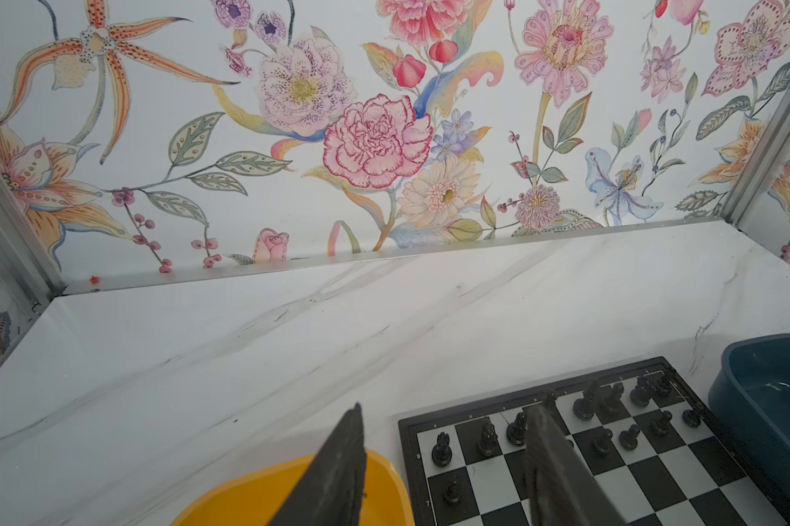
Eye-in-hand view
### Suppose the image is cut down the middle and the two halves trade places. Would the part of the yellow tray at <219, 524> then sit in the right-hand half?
yes

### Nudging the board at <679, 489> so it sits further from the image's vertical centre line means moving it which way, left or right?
right

